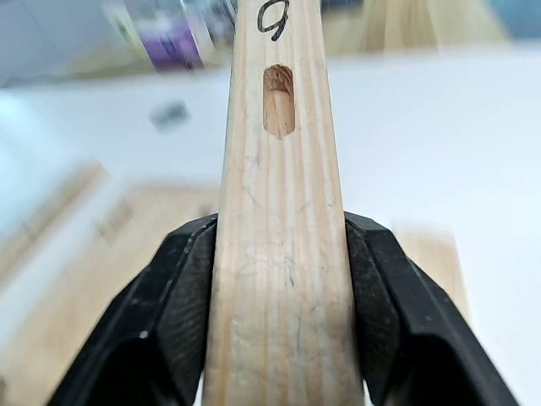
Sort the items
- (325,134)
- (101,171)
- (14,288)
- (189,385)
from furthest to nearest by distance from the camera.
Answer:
(101,171) > (14,288) > (325,134) > (189,385)

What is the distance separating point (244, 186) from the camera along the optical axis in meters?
0.086

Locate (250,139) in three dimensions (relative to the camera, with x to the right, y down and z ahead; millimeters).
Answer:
(-9, -27, 94)

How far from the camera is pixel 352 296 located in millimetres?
70

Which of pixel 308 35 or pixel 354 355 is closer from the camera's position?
pixel 354 355

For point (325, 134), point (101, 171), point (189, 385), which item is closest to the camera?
point (189, 385)

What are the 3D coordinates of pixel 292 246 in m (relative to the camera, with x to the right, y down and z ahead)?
(0.005, 0.010, 0.076)

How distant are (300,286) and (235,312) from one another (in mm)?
19

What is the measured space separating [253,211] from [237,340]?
3.7 centimetres

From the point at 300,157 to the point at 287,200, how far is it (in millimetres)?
18

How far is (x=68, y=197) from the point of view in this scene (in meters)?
0.302

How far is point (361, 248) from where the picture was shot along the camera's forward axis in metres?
0.068

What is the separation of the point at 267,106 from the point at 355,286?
7.5 centimetres

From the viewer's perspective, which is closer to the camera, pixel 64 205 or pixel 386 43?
pixel 64 205

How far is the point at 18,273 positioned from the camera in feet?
0.799

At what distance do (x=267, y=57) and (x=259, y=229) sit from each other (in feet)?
0.251

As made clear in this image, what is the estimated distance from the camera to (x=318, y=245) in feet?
0.248

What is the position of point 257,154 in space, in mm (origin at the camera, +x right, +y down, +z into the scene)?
(-6, -20, 91)

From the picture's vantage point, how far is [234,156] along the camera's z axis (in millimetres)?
91

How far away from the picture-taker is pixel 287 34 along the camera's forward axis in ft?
0.374

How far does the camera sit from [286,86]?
0.352 feet

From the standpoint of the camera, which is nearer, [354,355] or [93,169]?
[354,355]
